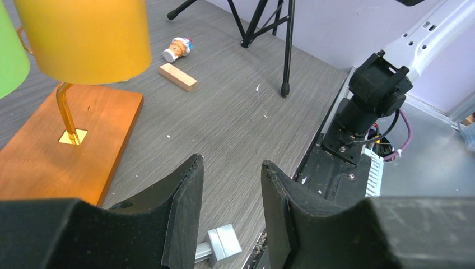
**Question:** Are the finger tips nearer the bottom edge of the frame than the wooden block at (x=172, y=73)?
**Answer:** yes

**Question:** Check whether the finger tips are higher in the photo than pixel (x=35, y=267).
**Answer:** yes

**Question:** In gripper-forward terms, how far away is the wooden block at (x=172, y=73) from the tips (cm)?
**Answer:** 30.3

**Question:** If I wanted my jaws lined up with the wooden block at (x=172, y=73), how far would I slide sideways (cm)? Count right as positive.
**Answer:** -11.9

